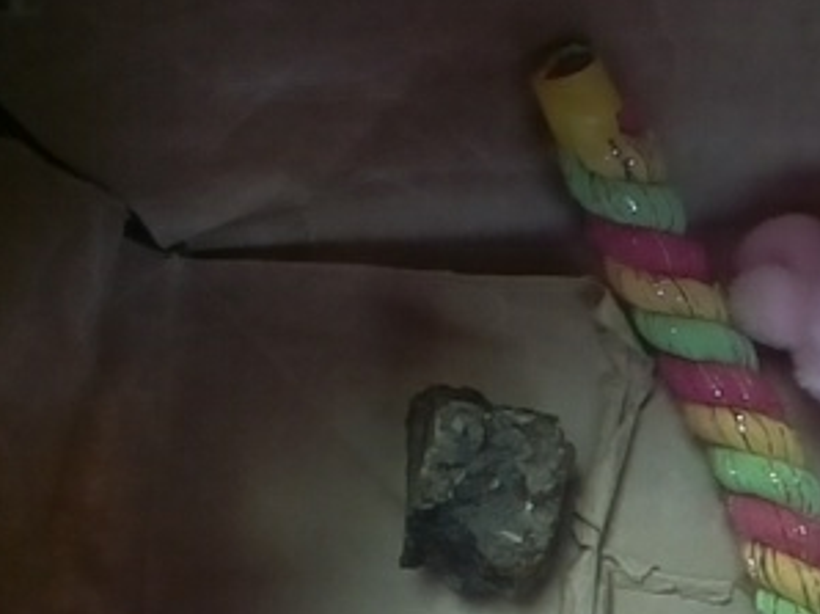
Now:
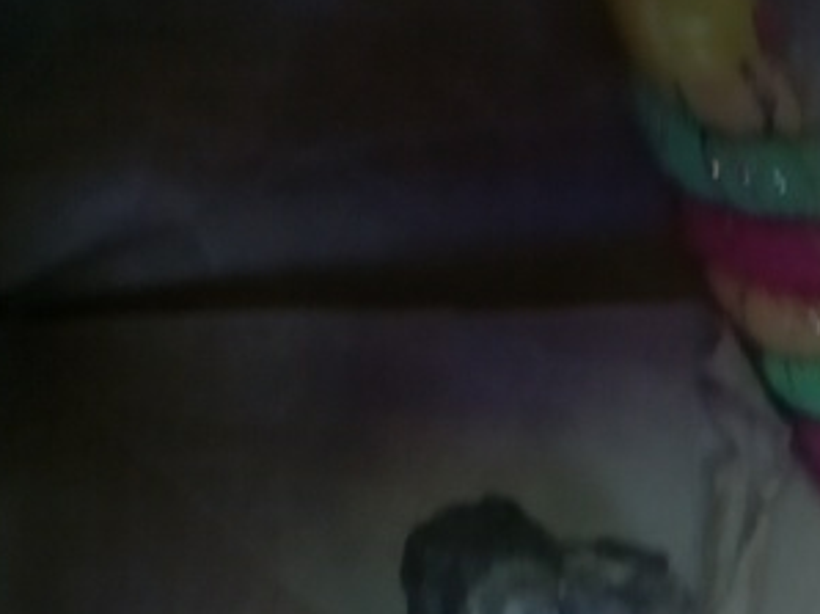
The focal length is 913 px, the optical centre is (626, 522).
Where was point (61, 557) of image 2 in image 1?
[203, 404]
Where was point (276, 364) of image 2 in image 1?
[342, 300]
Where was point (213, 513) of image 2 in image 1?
[296, 385]
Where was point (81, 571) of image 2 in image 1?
[214, 413]
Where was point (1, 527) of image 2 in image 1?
[168, 383]
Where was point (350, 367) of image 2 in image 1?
[386, 304]
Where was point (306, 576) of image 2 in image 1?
[349, 427]
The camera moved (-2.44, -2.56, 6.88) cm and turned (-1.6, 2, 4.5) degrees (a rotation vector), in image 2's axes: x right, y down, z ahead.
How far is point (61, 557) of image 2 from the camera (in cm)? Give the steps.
Match in image 1: (203, 404)
Lens distortion: too large to triangulate
Depth ≈ 10.6 cm
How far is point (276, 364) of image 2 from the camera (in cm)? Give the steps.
Match in image 1: (342, 300)
Lens distortion: small
Without the rotation = (342, 300) rotated by (1.6, -2, -4.5) degrees = (287, 295)
Parallax in y = 295 - 364 = -69 px
Pixels from centre = 295 - 522 = -227 px
Depth = (focal length × move down - pixels from centre × move ahead) / parallax = (913 × (-2.56) - (-227) × 6.88) / (-69) = (-2337.28 - (-1561.76)) / (-69) = -775.52 / (-69) = 11.2 cm
